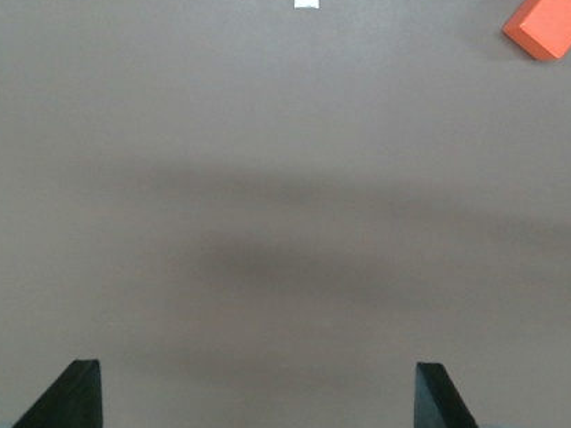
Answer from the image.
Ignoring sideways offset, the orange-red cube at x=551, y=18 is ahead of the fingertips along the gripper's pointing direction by 325 mm.
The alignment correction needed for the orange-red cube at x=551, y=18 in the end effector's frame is 240 mm to the right and 172 mm up.
